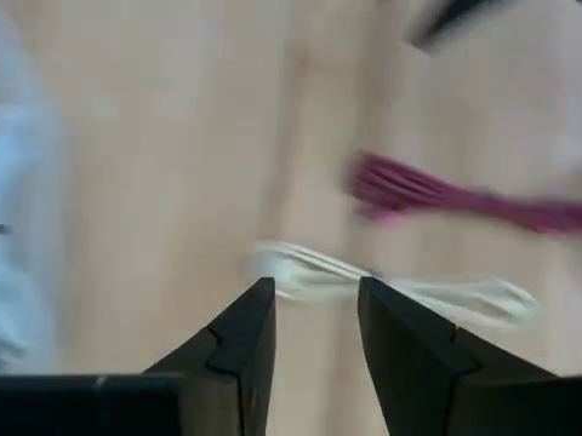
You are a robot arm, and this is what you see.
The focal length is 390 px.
- What's the camera depth reading for point (7, 189)?
A: 199 millimeters B: 611 millimeters C: 1071 millimeters D: 349 millimeters
- A
- Which of these two is further from the camera: point (83, 361), point (243, 85)?
A: point (83, 361) B: point (243, 85)
- B
- Looking at this photo, what's the depth of point (371, 52)?
A: 553 millimeters B: 2564 millimeters C: 1191 millimeters D: 257 millimeters
- D
- What's the z-distance of point (441, 132) from the camera?
A: 260 millimeters B: 414 millimeters
- A
- Length of the straight line joining point (103, 154) and point (243, 85)?
A: 90 millimeters B: 42 millimeters C: 20 millimeters
- A
- How much distance separates the camera from point (103, 154)?
A: 115 millimeters B: 213 millimeters C: 394 millimeters D: 62 millimeters
- B
- What's the z-distance of point (268, 379) from the camera?
A: 143 millimeters B: 232 millimeters C: 55 millimeters D: 89 millimeters
- D
